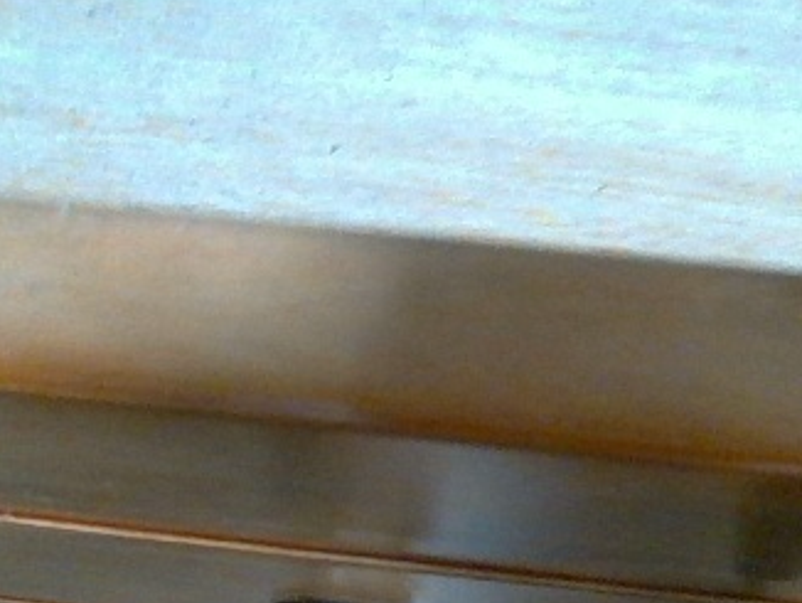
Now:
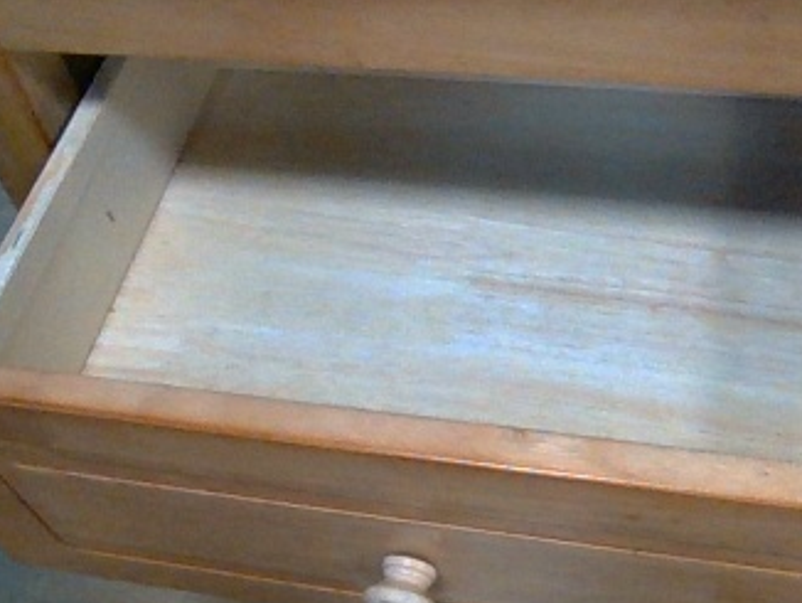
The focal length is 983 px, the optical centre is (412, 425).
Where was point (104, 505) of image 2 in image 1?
out of view
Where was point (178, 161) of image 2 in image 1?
out of view
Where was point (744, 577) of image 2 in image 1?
out of view
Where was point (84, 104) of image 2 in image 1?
out of view
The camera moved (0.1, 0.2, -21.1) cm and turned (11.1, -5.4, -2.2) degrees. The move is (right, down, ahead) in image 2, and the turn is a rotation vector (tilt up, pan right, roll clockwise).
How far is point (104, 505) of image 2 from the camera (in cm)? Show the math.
In image 1: out of view, so can't triangulate
Estimated depth ≈ 34.4 cm
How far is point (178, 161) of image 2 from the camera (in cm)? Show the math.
In image 1: out of view, so can't triangulate
Estimated depth ≈ 48.7 cm
